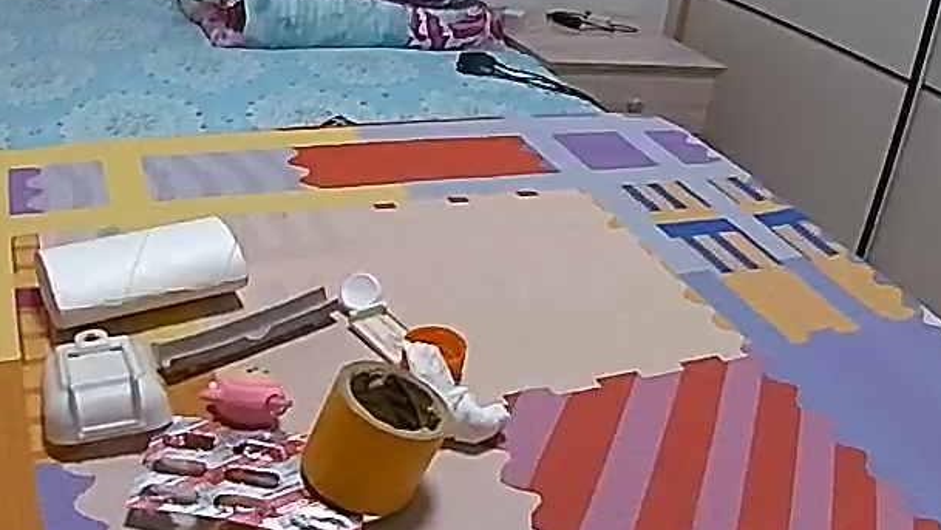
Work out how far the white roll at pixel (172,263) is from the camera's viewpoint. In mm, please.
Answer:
440 millimetres
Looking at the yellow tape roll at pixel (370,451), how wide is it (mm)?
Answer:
44 millimetres
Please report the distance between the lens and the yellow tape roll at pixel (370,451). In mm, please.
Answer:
341 millimetres
